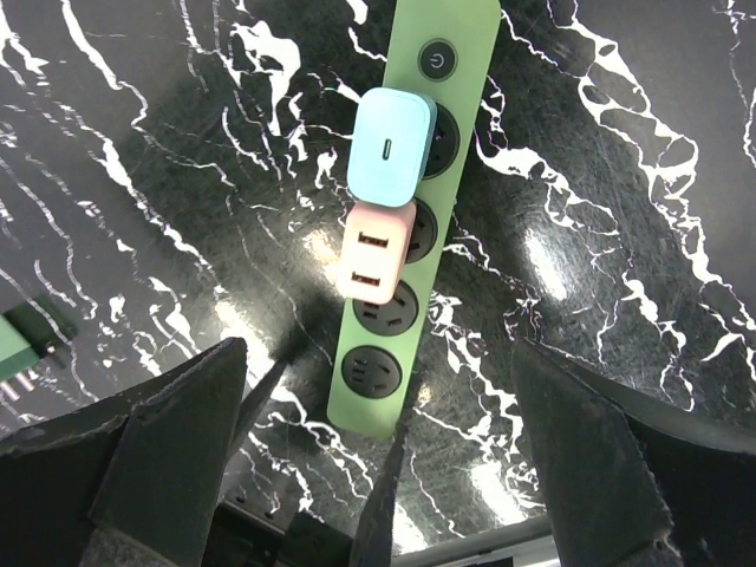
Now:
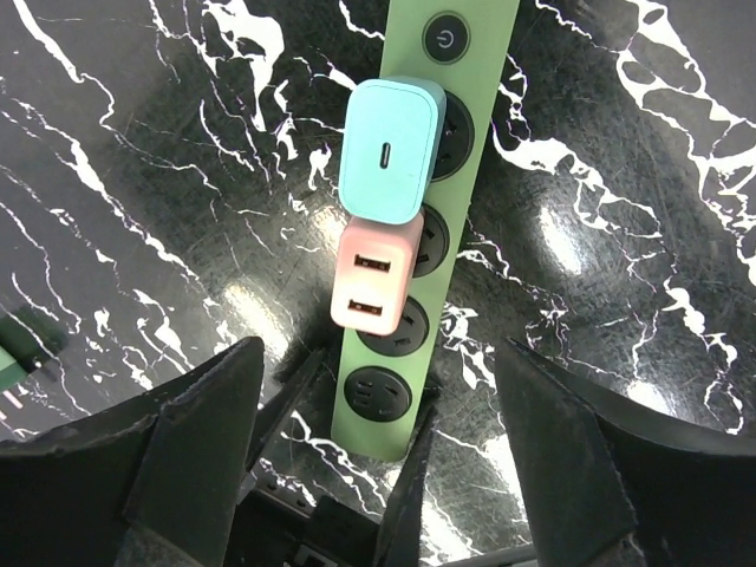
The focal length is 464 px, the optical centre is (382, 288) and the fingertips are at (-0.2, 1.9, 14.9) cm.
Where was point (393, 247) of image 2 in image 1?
[391, 227]
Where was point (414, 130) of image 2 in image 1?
[411, 129]
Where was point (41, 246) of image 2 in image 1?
[66, 235]
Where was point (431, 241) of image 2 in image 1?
[422, 231]
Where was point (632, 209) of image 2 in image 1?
[594, 210]
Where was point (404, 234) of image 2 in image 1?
[401, 216]
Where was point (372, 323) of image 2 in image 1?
[371, 293]
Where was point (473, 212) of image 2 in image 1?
[458, 210]
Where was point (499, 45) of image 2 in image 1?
[480, 67]
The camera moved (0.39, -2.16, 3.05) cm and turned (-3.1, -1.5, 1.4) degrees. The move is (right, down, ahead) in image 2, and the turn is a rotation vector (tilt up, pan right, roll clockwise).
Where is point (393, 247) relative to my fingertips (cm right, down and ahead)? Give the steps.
In image 1: (391, 227)
Lens distortion: small
Corrected for the turn = (391, 227) rotated by (3.1, 1.5, -1.4) degrees = (401, 201)
Disparity in y = 201 - 247 = -46 px
Pixels from centre = 201 - 288 = -87 px
Depth = (focal length * move down - pixels from centre * move ahead) / disparity = (464 * (-2.16) - (-87) * 3.05) / (-46) = (-1002.24 - (-265.35)) / (-46) = -736.89 / (-46) = 16.0 cm
Right of the camera = (x - centre x) * depth / focal length = (393 - 382) * 16.0 / 464 = 0.4 cm
Down from the camera = (y - centre y) * depth / focal length = (247 - 288) * 16.0 / 464 = -1.4 cm
Offset = (right, down, depth) - fingertips = (0.4, -1.4, 16.0) - (-0.2, 1.9, 14.9) = (0.6, -3.3, 1.1) cm
If I closed now, would that point be between the fingertips? no
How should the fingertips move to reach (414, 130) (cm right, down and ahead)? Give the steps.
In image 1: (411, 129)
Lens distortion: small
Corrected for the turn = (411, 129) rotated by (3.1, 1.5, -1.4) degrees = (420, 99)
Disparity in y = 99 - 130 = -31 px
Pixels from centre = 99 - 288 = -189 px
Depth = (focal length * move down - pixels from centre * move ahead) / disparity = (464 * (-2.16) - (-189) * 3.05) / (-31) = (-1002.24 - (-576.45)) / (-31) = -425.79 / (-31) = 13.7 cm
Right of the camera = (x - centre x) * depth / focal length = (414 - 382) * 13.7 / 464 = 0.9 cm
Down from the camera = (y - centre y) * depth / focal length = (130 - 288) * 13.7 / 464 = -4.7 cm
Offset = (right, down, depth) - fingertips = (0.9, -4.7, 13.7) - (-0.2, 1.9, 14.9) = (1.1, -6.6, -1.2) cm
If I closed now, would that point be between the fingertips? no
